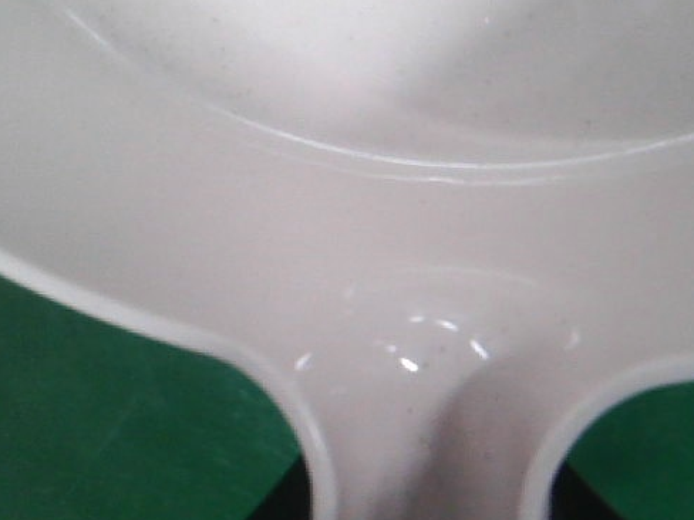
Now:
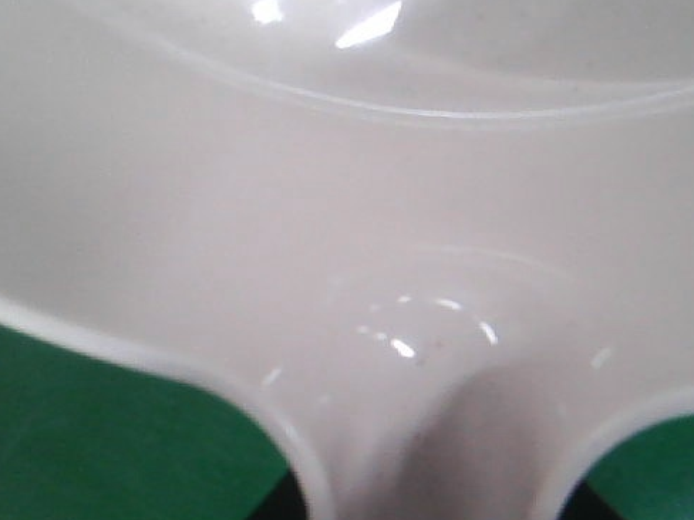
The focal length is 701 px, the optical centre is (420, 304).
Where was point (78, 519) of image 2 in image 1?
[173, 515]
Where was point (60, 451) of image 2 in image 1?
[159, 448]
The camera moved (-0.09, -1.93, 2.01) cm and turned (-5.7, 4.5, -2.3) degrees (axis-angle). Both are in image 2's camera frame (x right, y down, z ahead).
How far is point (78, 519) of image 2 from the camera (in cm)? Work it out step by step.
In image 1: (173, 515)
Lens distortion: small
Without the rotation = (173, 515) rotated by (5.7, -4.5, 2.3) degrees = (109, 435)
Shift in y = 435 - 519 = -84 px
Pixels from centre = 435 - 304 = 131 px
Depth = (focal length * move down - pixels from centre * move ahead) / shift = (701 * (-1.93) - 131 * 2.01) / (-84) = (-1352.93 - 263.31) / (-84) = -1616.24 / (-84) = 19.2 cm
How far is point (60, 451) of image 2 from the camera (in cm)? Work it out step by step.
In image 1: (159, 448)
Lens distortion: small
Without the rotation = (159, 448) rotated by (5.7, -4.5, 2.3) degrees = (94, 368)
Shift in y = 368 - 451 = -83 px
Pixels from centre = 368 - 304 = 64 px
Depth = (focal length * move down - pixels from centre * move ahead) / shift = (701 * (-1.93) - 64 * 2.01) / (-83) = (-1352.93 - 128.64) / (-83) = -1481.57 / (-83) = 17.9 cm
